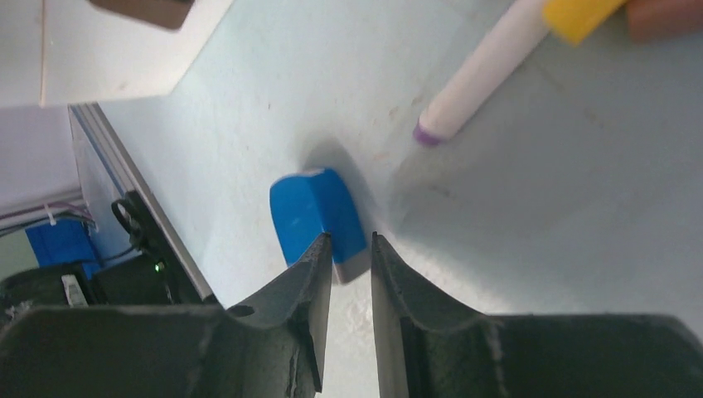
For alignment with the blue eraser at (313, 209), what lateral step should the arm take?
1.6cm to the left
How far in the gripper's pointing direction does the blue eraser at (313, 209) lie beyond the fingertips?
About 1.3cm
